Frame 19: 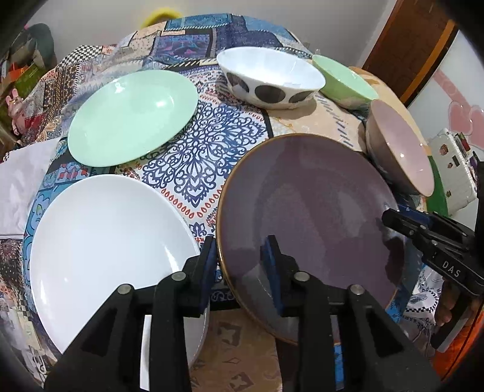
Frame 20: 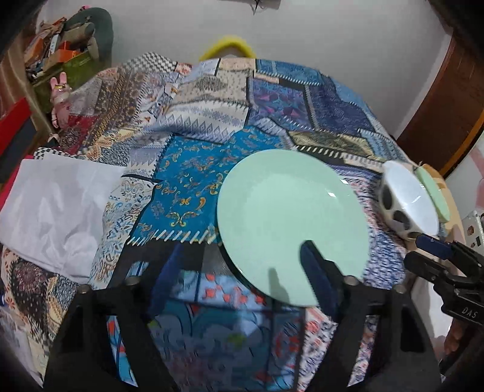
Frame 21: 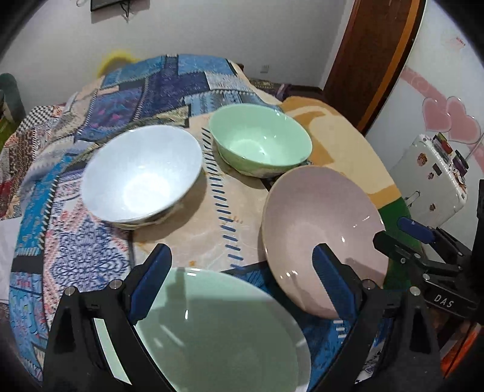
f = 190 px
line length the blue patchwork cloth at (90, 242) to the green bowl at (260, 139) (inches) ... 11.2
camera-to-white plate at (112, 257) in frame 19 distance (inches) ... 4.9
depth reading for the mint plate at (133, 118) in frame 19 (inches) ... 7.6
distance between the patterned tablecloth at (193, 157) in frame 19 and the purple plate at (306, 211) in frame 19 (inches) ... 4.5
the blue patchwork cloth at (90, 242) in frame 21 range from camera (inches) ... 6.3
